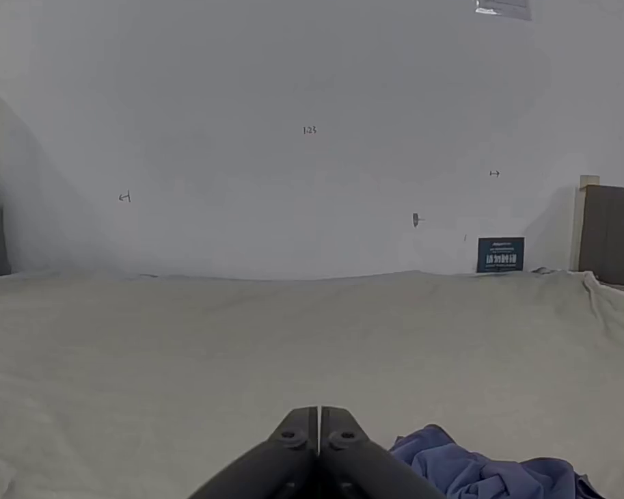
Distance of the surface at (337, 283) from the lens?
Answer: 1114 millimeters.
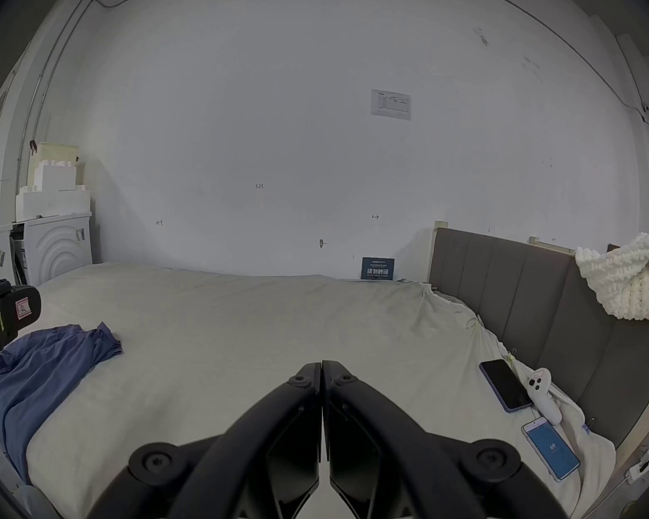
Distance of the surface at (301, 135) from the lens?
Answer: 1110 millimeters.
